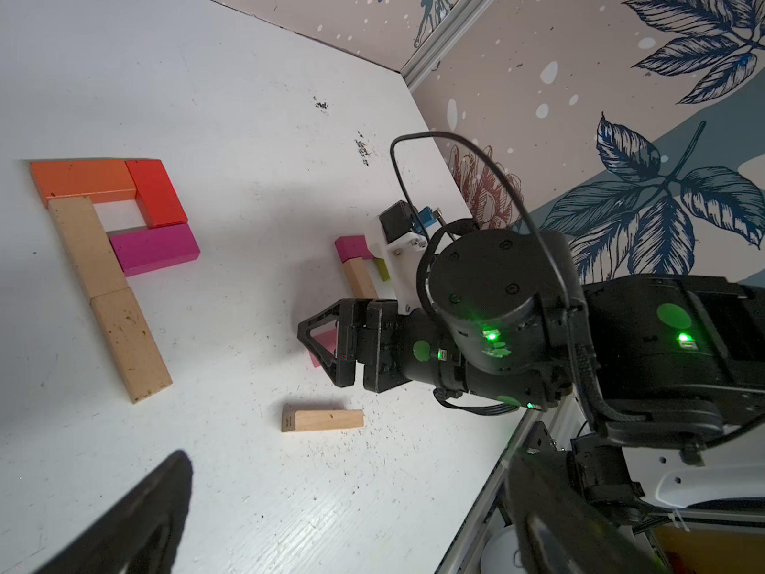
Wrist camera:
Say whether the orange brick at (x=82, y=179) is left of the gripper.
yep
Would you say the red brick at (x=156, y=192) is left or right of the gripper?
left
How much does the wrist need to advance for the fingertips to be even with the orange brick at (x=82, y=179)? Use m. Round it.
0.19 metres
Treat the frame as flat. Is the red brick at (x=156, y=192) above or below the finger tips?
above
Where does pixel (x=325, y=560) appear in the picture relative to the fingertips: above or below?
below
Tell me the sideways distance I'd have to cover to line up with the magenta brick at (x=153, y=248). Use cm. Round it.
left by 16 centimetres
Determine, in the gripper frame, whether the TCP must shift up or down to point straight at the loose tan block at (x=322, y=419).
down
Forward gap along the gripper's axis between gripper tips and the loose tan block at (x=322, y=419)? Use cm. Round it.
14 centimetres
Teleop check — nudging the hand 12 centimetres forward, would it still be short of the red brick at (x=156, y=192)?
yep
